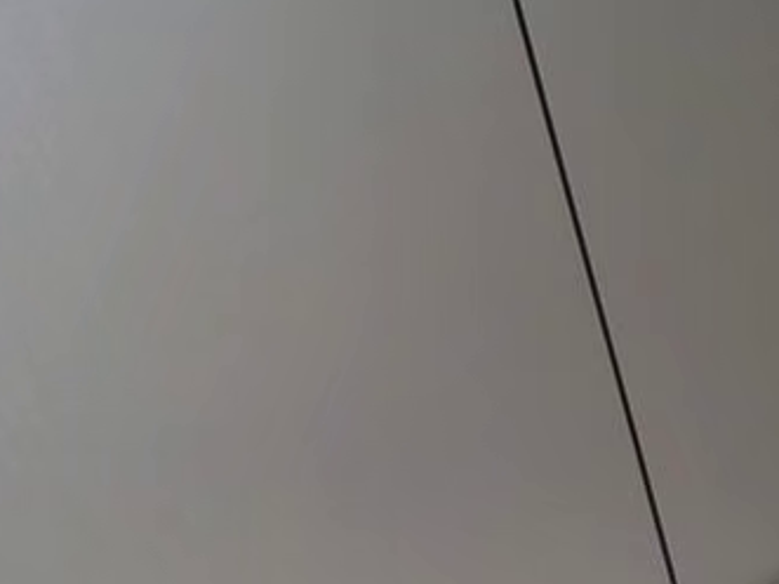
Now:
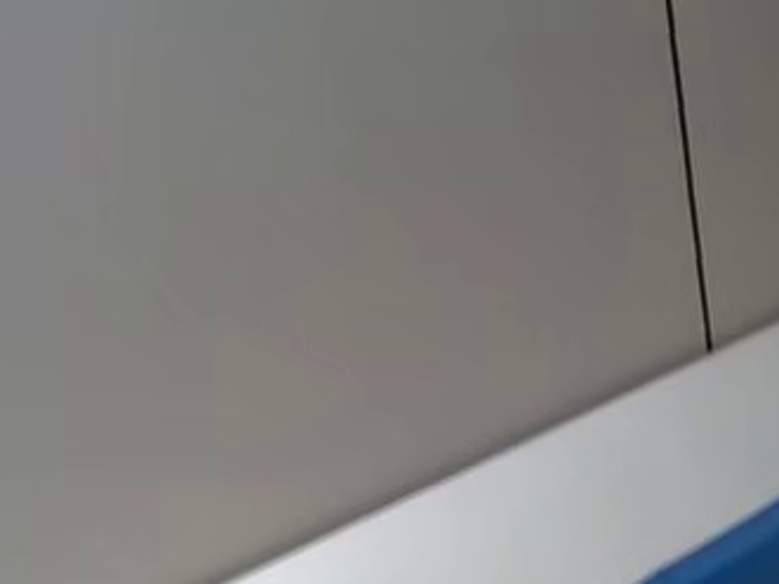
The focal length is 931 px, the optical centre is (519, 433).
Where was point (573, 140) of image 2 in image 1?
[525, 455]
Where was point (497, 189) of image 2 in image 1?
[455, 509]
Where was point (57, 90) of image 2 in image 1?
[20, 466]
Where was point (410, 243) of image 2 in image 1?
[371, 570]
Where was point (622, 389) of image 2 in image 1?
out of view
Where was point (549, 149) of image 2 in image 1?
[503, 467]
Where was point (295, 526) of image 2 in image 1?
out of view
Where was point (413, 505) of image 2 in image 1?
out of view
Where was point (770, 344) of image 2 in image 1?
out of view
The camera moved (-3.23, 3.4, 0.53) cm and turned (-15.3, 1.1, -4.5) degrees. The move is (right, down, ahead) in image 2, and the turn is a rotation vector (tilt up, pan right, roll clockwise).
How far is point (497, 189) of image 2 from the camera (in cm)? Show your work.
In image 1: (455, 509)
Lens distortion: small
Corrected for the turn = (455, 509) rotated by (15.3, -1.1, 4.5) degrees = (440, 252)
Disparity in y = 252 - 189 = 63 px
Pixels from centre = 252 - 433 = -181 px
Depth = (focal length * move down - pixels from centre * move ahead) / disparity = (931 * 3.4 - (-181) * 0.53) / 63 = (3165.4 - (-95.93)) / 63 = 3261.33 / 63 = 51.8 cm
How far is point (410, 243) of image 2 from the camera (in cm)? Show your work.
In image 1: (371, 570)
Lens distortion: small
Corrected for the turn = (371, 570) rotated by (15.3, -1.1, 4.5) degrees = (352, 307)
Disparity in y = 307 - 243 = 64 px
Pixels from centre = 307 - 433 = -126 px
Depth = (focal length * move down - pixels from centre * move ahead) / disparity = (931 * 3.4 - (-126) * 0.53) / 64 = (3165.4 - (-66.78)) / 64 = 3232.18 / 64 = 50.5 cm
